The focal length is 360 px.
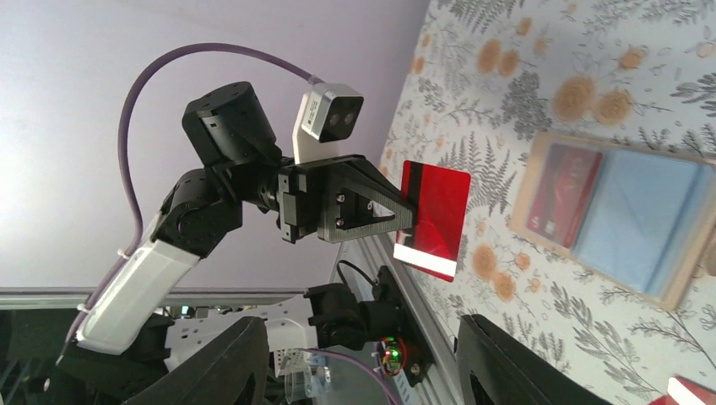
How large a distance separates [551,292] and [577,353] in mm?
55

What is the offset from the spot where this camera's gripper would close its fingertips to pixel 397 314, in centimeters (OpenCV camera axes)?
(5.6, 13.4, 46.6)

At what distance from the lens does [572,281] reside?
317 millimetres

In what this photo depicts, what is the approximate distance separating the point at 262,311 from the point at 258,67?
398 mm

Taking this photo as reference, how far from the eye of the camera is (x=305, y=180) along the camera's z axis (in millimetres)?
285

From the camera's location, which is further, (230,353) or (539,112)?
(539,112)

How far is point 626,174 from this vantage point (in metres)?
0.273

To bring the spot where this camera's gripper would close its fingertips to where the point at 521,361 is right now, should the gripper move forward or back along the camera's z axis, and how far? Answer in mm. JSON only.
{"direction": "back", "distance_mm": 30}

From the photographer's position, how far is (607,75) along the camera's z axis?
0.992 feet

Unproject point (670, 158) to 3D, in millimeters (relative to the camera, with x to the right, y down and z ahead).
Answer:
(216, -33, 248)

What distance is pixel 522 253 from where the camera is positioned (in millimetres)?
372

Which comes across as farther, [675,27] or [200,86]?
[200,86]

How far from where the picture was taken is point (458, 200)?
0.824ft

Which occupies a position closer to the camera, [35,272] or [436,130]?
[436,130]

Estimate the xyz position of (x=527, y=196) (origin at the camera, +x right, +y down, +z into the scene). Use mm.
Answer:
(169, -10, 364)

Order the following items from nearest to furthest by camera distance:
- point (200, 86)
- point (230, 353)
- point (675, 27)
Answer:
point (230, 353), point (675, 27), point (200, 86)

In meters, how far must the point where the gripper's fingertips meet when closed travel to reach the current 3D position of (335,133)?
0.225

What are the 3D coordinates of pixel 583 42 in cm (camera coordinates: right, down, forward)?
(20.3, -14.8, 32.5)

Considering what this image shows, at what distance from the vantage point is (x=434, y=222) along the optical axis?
268 millimetres

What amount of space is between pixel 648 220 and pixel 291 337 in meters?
0.418

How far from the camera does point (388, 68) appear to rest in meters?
0.672

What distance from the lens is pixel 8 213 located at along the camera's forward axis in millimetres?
626

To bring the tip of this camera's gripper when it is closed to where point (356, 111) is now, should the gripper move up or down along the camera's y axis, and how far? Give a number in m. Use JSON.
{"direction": "up", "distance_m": 0.112}

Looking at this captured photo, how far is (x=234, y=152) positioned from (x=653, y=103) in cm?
34.2

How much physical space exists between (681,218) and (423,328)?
35.4 cm

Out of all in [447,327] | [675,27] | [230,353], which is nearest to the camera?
[230,353]

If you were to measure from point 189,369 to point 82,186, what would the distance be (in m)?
0.737
